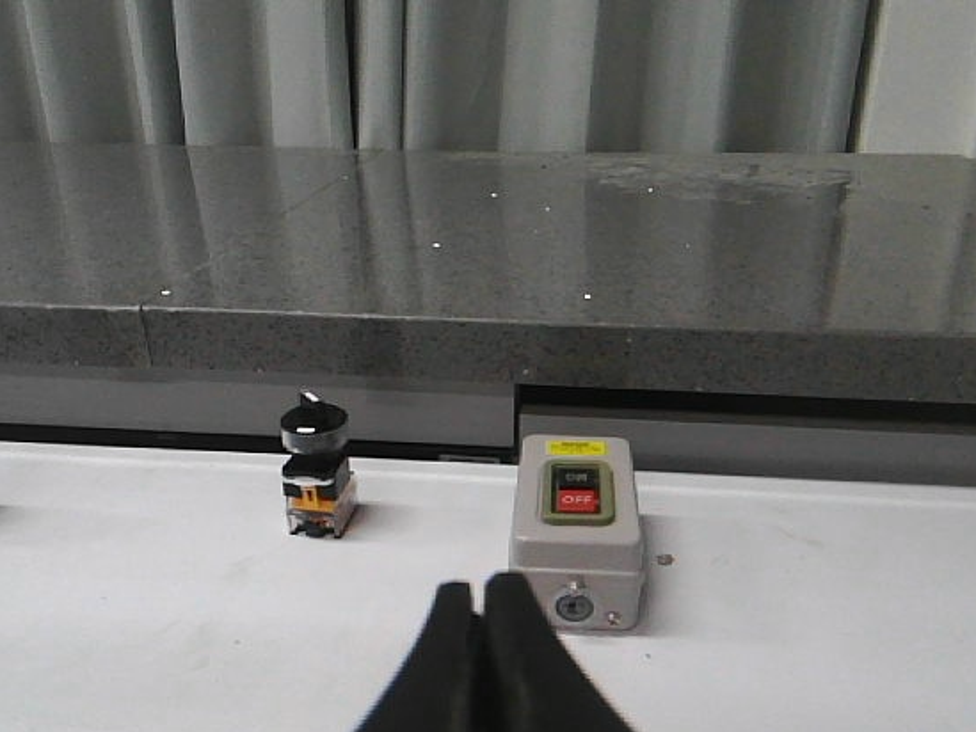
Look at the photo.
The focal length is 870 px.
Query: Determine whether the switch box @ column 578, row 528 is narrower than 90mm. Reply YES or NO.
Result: YES.
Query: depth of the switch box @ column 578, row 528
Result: 385mm.
